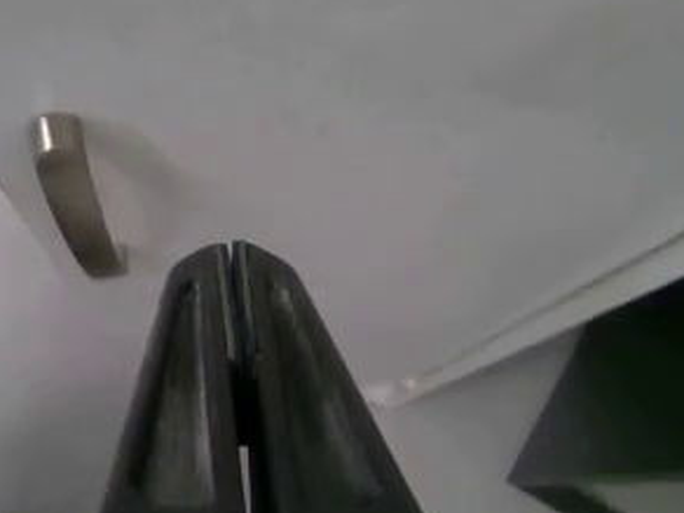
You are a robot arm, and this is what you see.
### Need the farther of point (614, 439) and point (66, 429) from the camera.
Point (66, 429).

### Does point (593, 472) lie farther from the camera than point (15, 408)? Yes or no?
No.

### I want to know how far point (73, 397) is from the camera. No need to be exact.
0.94 m.

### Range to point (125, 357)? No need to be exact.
0.96 m.

